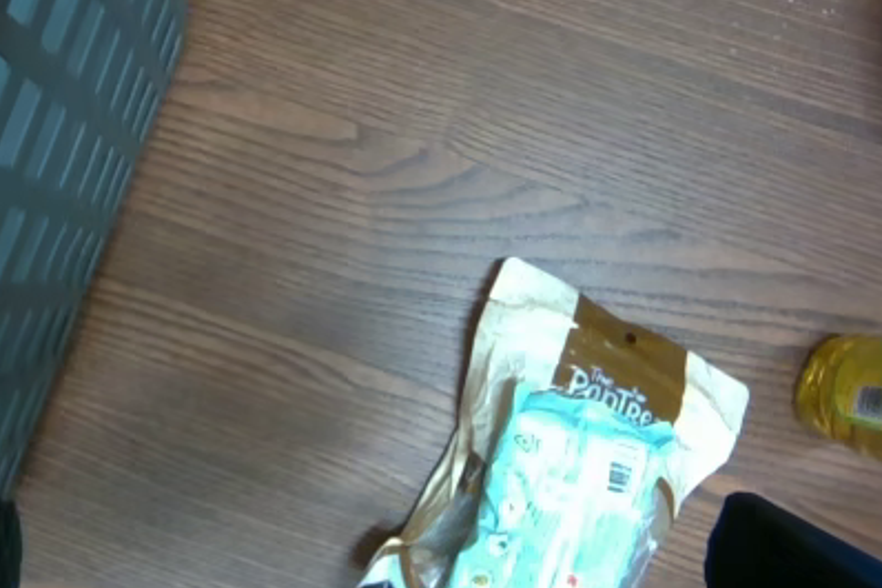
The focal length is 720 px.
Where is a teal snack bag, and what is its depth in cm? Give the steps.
Position in the image: (601, 413)
Edge pixels: (441, 462), (651, 556)
Size in the image = √((651 - 441)² + (556 - 462)²) = 230 px
Physical size ≈ 11.1 cm
Depth = focal length · physical size / size in the image = 720 · 11.1 / 230 = 34.7 cm
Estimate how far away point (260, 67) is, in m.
0.401
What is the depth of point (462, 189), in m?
0.398
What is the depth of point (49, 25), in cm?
21.7
